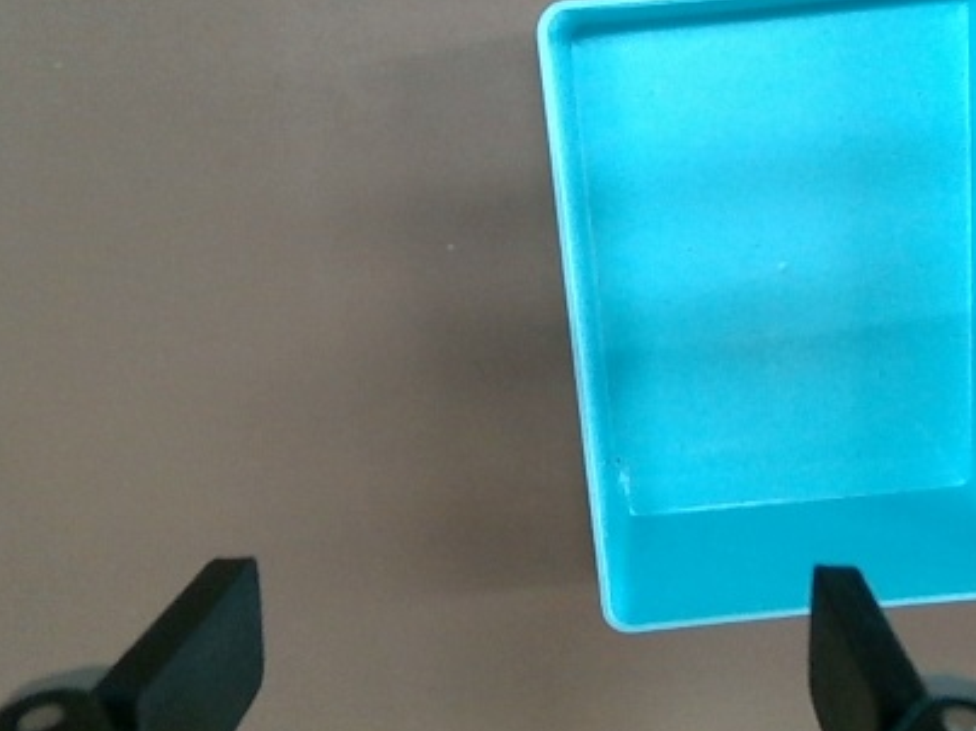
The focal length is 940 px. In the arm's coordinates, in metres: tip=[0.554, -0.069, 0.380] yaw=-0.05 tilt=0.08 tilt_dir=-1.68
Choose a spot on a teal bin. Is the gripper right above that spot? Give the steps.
Teal bin: at (812, 173)
Going straight down, the gripper lands at: (580, 251)
Error right in the image ≈ 0.130 m
Error up in the image ≈ 0.028 m
Image right, in the arm's axes = (cos(yaw), sin(yaw)) = (cos(-0.05), sin(-0.05)) = (0.999, -0.050)
Image up, in the arm's axes = (-sin(yaw), cos(yaw)) = (0.050, 0.999)
Move = error right × image right + error up × image up = 0.130 × (0.999, -0.050) + 0.028 × (0.050, 0.999) = (0.131, 0.021) m
Goal = tip + move = (0.554, -0.069) + (0.131, 0.021) = (0.685, -0.048) m
Length of the move = √(0.131² + 0.021²) = 0.133 m
Lined up (within 0.02 m)? 0.133 ≥ 0.02, so no
